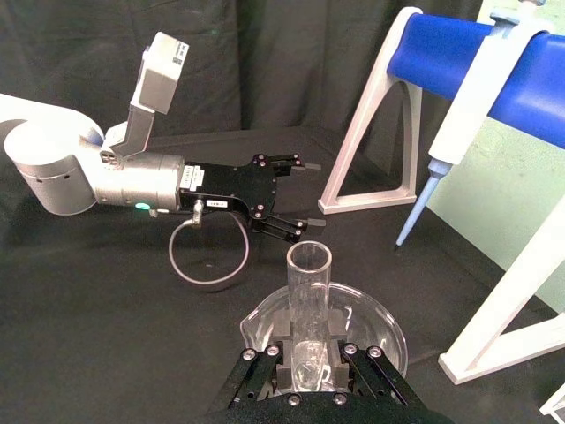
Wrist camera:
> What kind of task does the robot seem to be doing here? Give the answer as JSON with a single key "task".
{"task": "handling lab equipment, with a clear glass or plastic tube held at the gripper"}
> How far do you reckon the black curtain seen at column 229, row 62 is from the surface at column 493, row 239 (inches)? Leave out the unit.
27.1
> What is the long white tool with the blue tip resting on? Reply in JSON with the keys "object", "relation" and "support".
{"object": "pipette", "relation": "hanging on", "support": "blue bar of the white-legged stand"}
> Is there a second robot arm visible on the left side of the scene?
Yes, another robot arm with a black gripper reaches in from the left.
